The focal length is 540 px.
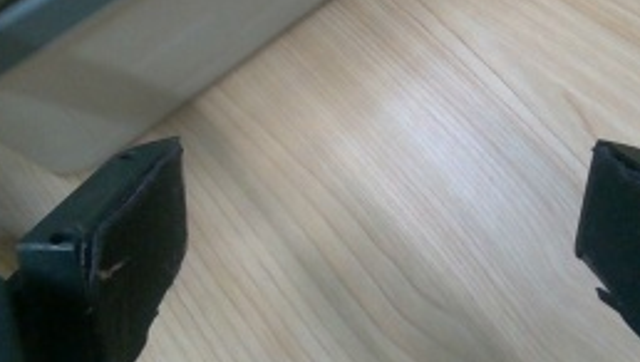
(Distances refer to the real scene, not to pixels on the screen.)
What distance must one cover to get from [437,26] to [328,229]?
0.349ft

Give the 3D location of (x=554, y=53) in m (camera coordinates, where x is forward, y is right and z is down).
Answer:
(0.224, 0.100, -0.054)

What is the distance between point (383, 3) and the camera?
249 mm

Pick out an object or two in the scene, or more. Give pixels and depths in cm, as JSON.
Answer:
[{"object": "bin wall", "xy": [214, 1], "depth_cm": 20.3}]

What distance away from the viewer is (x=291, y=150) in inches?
8.80

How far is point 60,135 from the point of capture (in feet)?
0.67

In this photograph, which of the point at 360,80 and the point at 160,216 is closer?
the point at 160,216

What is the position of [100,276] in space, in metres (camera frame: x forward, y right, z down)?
(0.067, -0.027, 0.012)

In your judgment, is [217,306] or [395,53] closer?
[217,306]

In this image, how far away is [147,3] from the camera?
18.3cm

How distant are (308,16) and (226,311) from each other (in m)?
0.14

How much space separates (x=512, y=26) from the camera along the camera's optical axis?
23.2 cm

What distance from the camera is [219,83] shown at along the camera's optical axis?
0.799ft

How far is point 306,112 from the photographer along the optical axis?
9.06 inches

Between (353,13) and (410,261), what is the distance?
4.77 inches

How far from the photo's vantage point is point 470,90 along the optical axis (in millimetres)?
222

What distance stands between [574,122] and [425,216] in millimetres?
71

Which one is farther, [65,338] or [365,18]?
[365,18]
